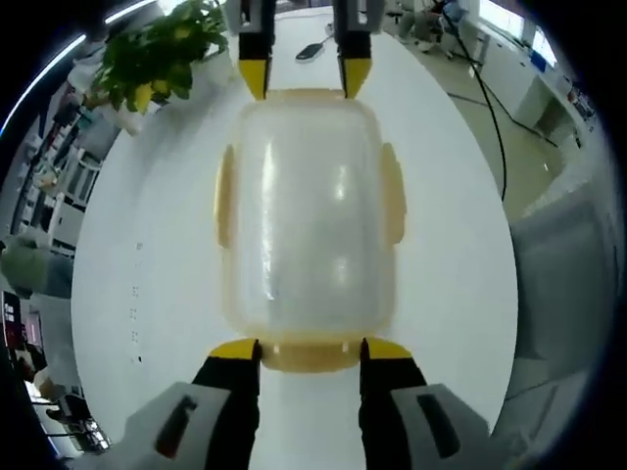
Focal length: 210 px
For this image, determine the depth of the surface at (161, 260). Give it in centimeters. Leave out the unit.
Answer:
26.9
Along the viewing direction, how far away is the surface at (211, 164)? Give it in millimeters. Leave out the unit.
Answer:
301
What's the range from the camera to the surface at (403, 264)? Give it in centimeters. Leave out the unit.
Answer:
20.8
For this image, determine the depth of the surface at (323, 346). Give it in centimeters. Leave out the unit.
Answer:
10.4
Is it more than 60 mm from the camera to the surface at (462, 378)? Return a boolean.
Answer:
True
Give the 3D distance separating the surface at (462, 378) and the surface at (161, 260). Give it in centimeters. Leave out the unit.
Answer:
45.8
